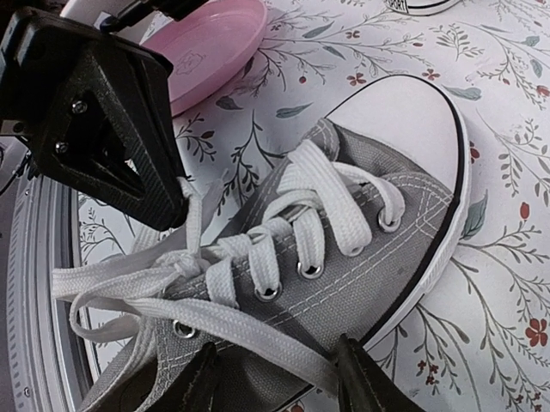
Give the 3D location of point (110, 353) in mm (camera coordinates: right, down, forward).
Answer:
(-115, 103, 163)

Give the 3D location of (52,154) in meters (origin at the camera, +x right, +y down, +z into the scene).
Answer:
(-0.099, -0.022, 0.102)

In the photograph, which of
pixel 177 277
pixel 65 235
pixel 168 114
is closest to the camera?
pixel 177 277

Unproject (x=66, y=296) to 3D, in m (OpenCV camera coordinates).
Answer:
(-0.071, 0.031, 0.079)

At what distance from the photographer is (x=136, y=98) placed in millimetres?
101

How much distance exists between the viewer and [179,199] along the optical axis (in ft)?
0.340

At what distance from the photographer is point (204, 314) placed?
8.2 cm

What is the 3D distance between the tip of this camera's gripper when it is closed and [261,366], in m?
0.008

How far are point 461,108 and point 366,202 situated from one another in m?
0.119

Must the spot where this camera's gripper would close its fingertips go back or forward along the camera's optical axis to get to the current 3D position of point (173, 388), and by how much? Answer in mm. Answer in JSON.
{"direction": "back", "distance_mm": 30}

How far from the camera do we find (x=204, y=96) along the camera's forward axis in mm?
223

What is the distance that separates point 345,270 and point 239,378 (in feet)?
0.173

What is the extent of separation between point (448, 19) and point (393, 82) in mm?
156

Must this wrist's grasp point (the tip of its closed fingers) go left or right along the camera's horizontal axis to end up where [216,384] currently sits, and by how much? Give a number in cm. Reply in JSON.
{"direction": "left", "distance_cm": 2.2}

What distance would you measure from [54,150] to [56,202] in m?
0.236

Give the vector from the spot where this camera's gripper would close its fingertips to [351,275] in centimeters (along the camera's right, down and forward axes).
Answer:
(2.4, -2.8, 0.2)

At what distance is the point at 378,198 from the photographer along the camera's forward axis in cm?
9.9

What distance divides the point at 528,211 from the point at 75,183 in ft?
0.722

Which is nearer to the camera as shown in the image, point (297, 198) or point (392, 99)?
point (297, 198)

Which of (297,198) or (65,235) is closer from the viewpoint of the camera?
(297,198)

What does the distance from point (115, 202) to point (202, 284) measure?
5.2cm

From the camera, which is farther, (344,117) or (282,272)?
(344,117)

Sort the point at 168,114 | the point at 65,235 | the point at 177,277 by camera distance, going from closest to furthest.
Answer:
the point at 177,277 → the point at 168,114 → the point at 65,235

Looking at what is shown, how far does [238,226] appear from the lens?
12.3 centimetres

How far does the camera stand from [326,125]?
0.125m

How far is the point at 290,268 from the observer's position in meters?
0.095

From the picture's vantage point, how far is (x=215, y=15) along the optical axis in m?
0.299
